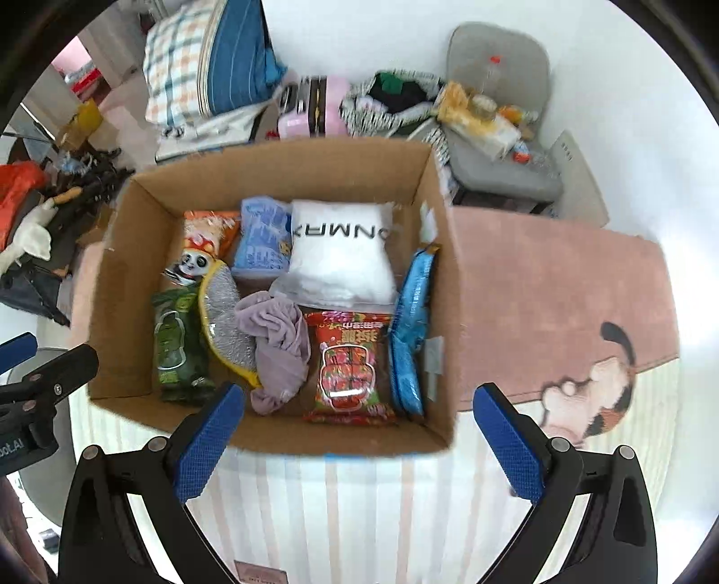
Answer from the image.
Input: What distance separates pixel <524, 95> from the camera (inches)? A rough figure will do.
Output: 24
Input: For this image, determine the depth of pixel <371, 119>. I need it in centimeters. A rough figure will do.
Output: 71
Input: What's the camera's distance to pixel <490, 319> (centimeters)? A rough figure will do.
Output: 29
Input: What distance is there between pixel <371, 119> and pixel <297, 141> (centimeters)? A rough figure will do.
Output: 65
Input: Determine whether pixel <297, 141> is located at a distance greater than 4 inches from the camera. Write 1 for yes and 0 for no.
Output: 1
